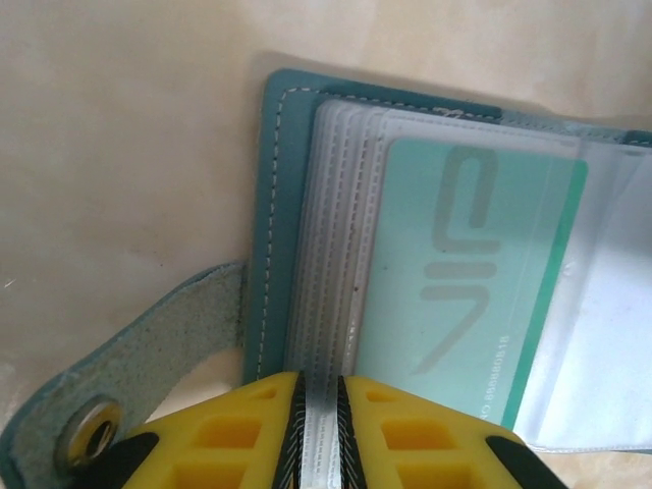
Measure the straight-line distance from the spot at (415, 170) to the teal credit card at (470, 284).
(A) 8.7 cm (B) 14.2 cm (C) 3.3 cm (D) 5.3 cm
(C) 3.3 cm
Using depth, how far is the spot at (462, 437) from the spot at (49, 282)?
(A) 33.0 cm (B) 4.1 cm (C) 8.2 cm (D) 16.5 cm
(C) 8.2 cm
I need the actual distance from the spot at (329, 257) to the spot at (497, 204), not the on-screen one.
(A) 2.1 cm (B) 16.2 cm (C) 4.1 cm (D) 8.2 cm
(C) 4.1 cm
How far is the spot at (285, 317) from the spot at (472, 75)?
(A) 3.6 cm (B) 1.8 cm (C) 7.2 cm
(C) 7.2 cm
Estimate depth: the teal credit card at (470, 284).
(A) 9.6 cm (B) 6.6 cm
(A) 9.6 cm
